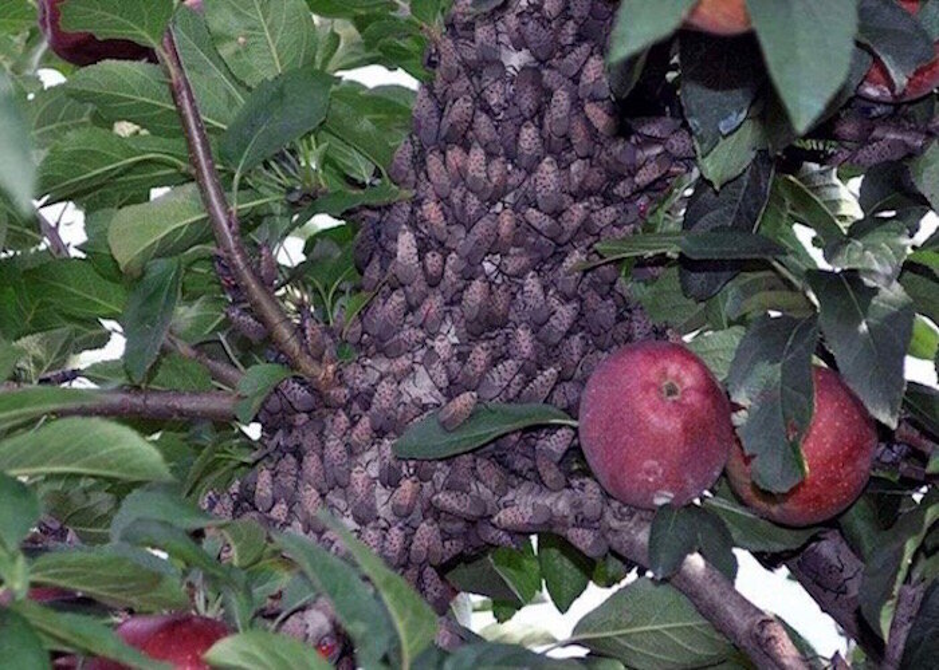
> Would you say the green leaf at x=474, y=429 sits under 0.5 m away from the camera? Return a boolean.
false
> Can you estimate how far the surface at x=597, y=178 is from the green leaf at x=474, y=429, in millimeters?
approx. 157 mm
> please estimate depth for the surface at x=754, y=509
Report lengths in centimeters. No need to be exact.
approx. 130 cm
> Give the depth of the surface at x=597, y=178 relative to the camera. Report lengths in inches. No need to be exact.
approx. 51 in
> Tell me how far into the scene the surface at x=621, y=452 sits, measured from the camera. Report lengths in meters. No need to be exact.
approx. 1.24 m
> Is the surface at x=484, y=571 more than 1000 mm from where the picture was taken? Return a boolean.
true
